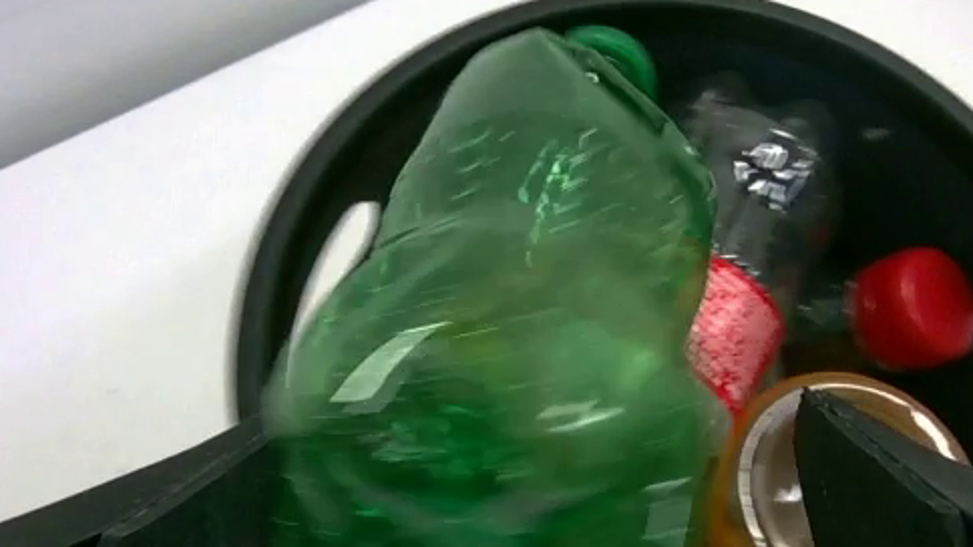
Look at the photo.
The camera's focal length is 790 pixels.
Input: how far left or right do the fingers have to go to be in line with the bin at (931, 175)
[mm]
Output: 98mm right
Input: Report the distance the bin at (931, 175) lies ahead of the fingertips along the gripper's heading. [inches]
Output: 3.2in
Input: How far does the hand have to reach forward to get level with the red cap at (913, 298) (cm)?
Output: 5.2cm
